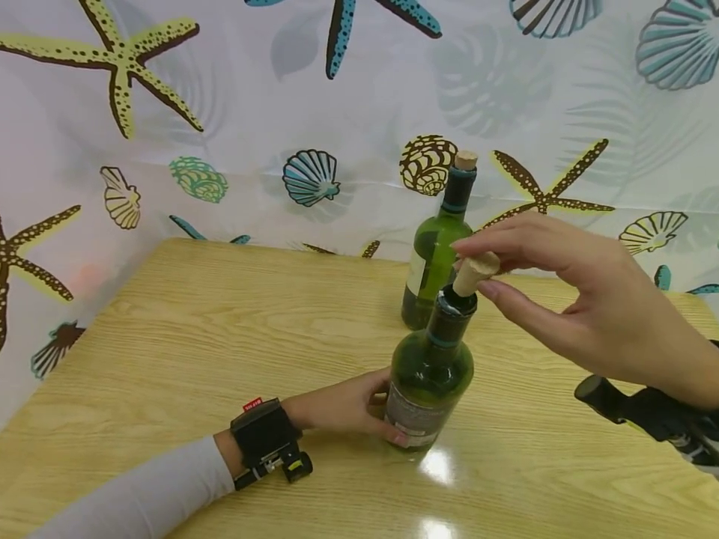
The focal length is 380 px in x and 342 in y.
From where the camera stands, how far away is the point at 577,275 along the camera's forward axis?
0.591 ft

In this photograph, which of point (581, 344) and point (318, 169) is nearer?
point (581, 344)

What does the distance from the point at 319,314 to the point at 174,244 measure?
320 mm

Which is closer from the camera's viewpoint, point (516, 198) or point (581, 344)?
point (581, 344)

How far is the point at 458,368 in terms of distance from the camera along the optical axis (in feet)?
1.05

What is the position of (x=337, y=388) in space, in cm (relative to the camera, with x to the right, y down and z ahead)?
(-2.2, 13.9, 40.1)

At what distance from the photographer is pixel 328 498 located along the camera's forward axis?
42.2cm

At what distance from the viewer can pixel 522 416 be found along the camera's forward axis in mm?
478

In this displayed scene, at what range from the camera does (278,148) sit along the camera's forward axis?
0.54 meters

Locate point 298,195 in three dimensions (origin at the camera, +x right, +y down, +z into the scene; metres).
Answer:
(-0.092, -0.127, 0.588)

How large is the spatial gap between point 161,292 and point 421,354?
0.49m

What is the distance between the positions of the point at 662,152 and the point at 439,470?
1.698ft

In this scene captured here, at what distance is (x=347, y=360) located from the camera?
0.54 m

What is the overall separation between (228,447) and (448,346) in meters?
0.24

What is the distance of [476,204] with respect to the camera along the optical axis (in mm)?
540

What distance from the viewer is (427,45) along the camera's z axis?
401mm

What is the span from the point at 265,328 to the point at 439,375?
1.114ft

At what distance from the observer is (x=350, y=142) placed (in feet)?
1.66

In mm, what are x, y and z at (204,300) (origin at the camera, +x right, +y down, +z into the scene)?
(-247, 55, 625)

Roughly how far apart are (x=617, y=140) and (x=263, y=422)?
57.8 centimetres
